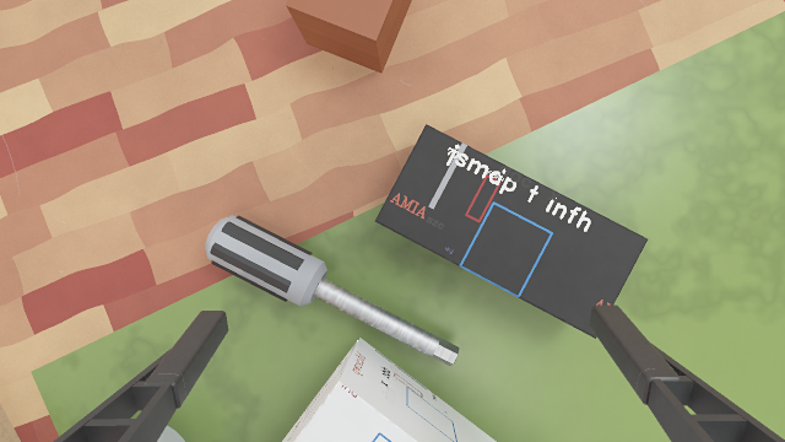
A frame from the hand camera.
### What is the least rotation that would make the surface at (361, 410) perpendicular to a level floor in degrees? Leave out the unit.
89

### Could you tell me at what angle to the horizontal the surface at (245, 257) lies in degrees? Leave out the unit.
8

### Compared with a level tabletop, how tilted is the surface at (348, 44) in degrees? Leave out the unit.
90

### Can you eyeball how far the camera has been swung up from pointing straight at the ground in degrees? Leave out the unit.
3

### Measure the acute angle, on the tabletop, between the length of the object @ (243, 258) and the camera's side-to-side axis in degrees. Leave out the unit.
27

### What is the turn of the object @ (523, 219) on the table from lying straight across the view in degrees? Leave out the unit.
28

